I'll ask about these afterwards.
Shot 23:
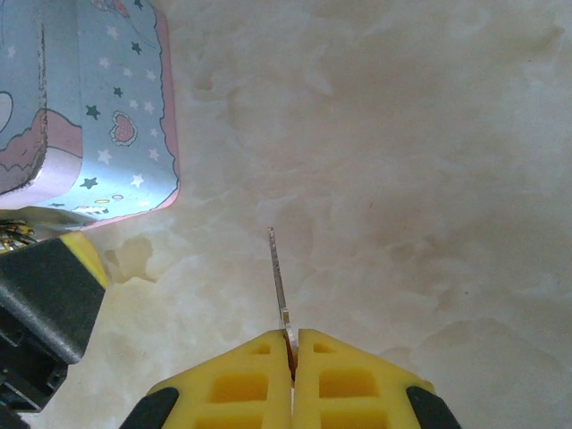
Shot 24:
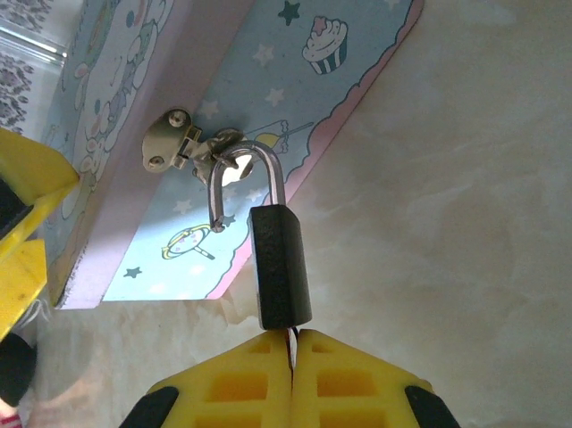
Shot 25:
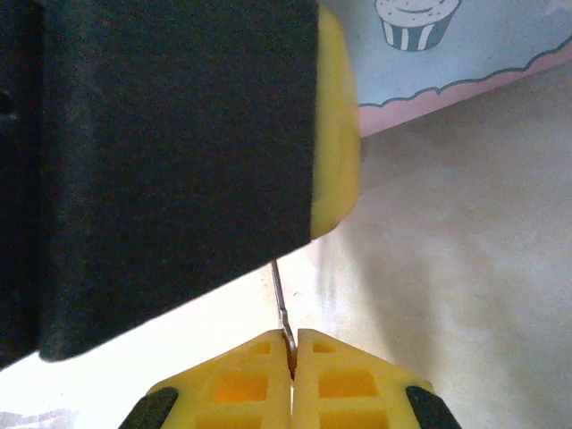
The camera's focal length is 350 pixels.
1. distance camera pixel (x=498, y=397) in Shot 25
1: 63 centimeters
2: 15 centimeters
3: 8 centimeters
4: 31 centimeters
3
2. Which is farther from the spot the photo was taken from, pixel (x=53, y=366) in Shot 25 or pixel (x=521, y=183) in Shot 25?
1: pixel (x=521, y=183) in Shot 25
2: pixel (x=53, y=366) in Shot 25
2
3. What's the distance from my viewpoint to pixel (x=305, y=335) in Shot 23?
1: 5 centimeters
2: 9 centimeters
2
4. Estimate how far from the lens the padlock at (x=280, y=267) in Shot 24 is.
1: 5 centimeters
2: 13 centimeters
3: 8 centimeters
3
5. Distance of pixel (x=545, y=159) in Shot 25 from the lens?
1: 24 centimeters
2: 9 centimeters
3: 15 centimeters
2
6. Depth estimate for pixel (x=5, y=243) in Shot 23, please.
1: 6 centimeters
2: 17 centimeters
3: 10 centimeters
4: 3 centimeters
2
